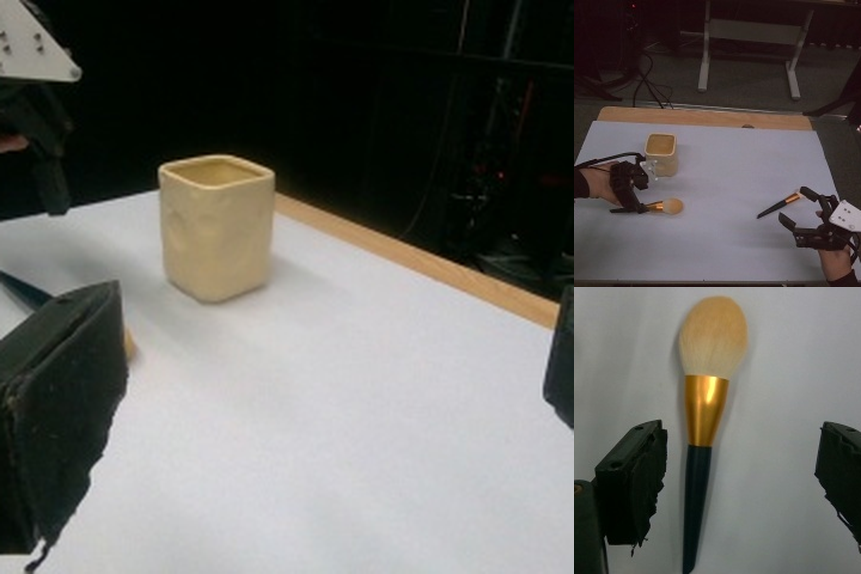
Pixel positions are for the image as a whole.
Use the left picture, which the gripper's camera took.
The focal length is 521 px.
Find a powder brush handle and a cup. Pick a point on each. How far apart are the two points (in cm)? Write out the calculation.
Powder brush handle: at (25, 288), depth ≈ 43.9 cm
Cup: at (216, 224), depth ≈ 41.6 cm
Difference in the image plane ≈ 17.3 cm
Depth difference = 43.9 - 41.6 = 2.3 cm
Distance = √(difference in the image plane² + depth difference²) = √(17.3² + 2.3²) = 17.5 cm
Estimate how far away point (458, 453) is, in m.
0.317
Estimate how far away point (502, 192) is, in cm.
202.2
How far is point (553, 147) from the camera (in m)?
1.974
